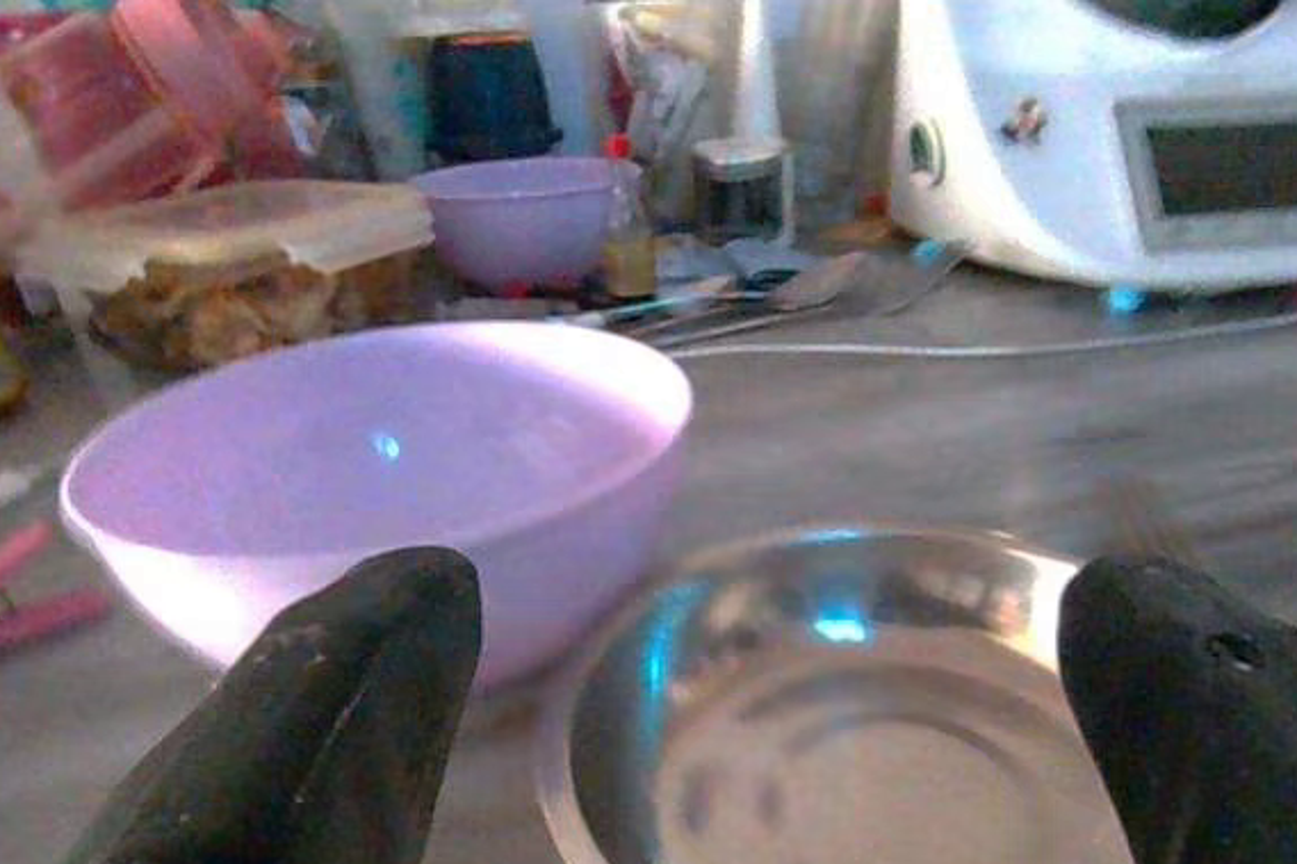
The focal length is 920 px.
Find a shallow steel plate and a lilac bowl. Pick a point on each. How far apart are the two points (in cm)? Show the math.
Shallow steel plate: pixel (858, 776), depth ≈ 18.8 cm
Lilac bowl: pixel (388, 484), depth ≈ 25.2 cm
Difference in the image plane ≈ 13.5 cm
Depth difference = 25.2 − 18.8 = 6.4 cm
Straight-line distance = √(difference in the image plane² + depth difference²) = √(13.5² + 6.4²) = 14.9 cm
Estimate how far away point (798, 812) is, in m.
0.18
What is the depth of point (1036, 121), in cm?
45.9
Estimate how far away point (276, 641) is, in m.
0.07
